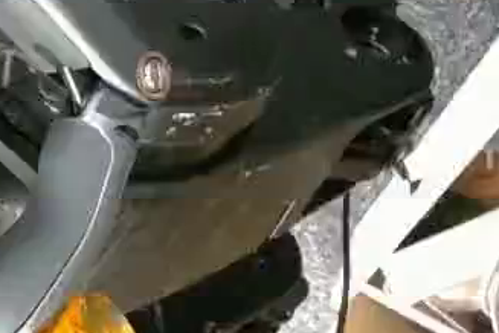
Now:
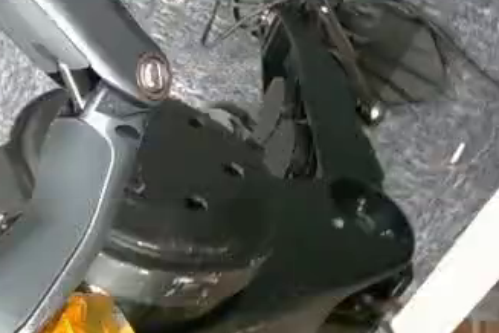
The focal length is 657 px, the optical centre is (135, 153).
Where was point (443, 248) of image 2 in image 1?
[456, 82]
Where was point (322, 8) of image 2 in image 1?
out of view
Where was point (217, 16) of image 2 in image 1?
out of view
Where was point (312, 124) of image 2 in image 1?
out of view
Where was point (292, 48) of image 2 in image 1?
out of view
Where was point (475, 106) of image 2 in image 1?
out of view
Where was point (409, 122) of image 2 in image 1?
out of view
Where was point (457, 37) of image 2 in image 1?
out of view
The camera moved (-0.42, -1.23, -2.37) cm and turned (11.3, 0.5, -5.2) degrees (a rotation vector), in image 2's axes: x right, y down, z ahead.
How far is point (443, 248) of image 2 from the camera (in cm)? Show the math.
Same point in image 1: (456, 82)
Lens distortion: small
With the camera's turn undone = (456, 82) rotated by (-11.3, -0.5, 5.2) degrees = (449, 241)
Disparity in y = 241 - 248 = -7 px, too small to triangulate
Depth by eye ≈ 73.6 cm
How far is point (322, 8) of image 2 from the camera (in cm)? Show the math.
Same point in image 1: out of view, so can't triangulate
Depth by eye ≈ 64.5 cm
